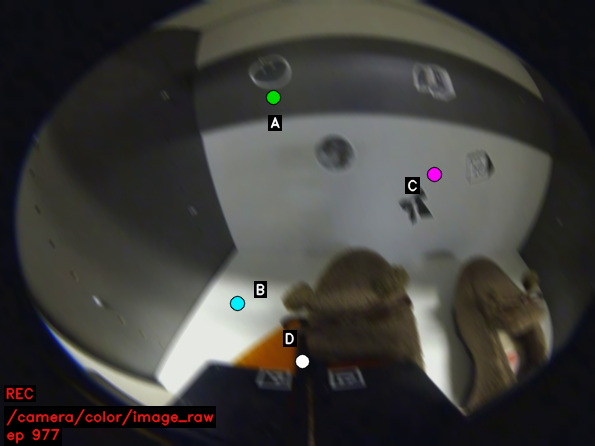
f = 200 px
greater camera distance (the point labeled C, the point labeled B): point labeled B
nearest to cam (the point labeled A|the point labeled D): point labeled D
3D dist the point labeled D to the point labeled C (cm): 22.0
